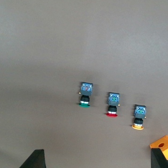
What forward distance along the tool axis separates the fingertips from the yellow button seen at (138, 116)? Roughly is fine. approx. 41 centimetres
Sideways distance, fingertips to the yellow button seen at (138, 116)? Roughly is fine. right 11 centimetres
